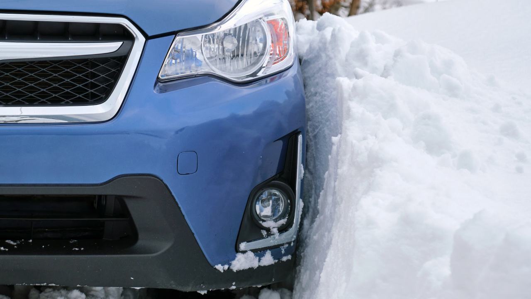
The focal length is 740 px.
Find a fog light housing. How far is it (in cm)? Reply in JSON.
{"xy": [272, 204], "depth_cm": 193.9}
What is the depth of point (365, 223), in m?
1.582
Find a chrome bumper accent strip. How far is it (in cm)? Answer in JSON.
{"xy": [295, 221], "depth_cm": 197.2}
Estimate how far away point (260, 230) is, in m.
1.921
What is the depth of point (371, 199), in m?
1.635
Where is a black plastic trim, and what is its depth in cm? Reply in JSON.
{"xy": [282, 177], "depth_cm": 194.5}
